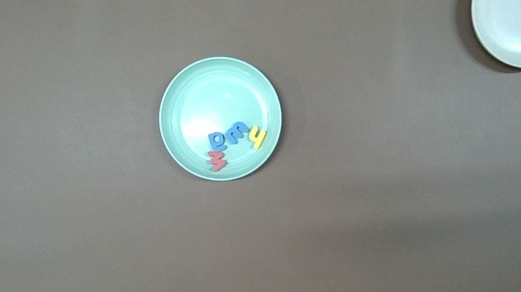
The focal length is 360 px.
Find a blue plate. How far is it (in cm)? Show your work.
Pixel: (219, 107)
Edge pixels: (220, 57), (220, 180)
Span in pixels = 180 − 57 = 123 px
True span ≈ 19.8 cm
Distance = focal length × true span / span in pixels = 360 × 19.8 / 123 = 58.0 cm
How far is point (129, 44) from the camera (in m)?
0.604
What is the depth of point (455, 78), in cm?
60.7
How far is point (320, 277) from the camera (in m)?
0.640
